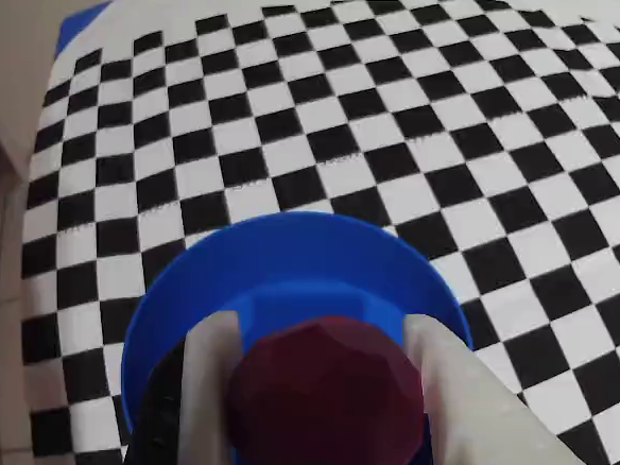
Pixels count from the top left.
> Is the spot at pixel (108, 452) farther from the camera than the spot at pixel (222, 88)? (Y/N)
N
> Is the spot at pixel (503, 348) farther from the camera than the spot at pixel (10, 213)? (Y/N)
N
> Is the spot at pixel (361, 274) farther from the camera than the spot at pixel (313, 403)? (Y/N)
Y
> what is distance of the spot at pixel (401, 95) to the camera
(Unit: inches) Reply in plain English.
10.6 in, roughly.
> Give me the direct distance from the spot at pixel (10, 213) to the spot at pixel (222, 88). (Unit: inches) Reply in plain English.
Looks like 53.2 in.
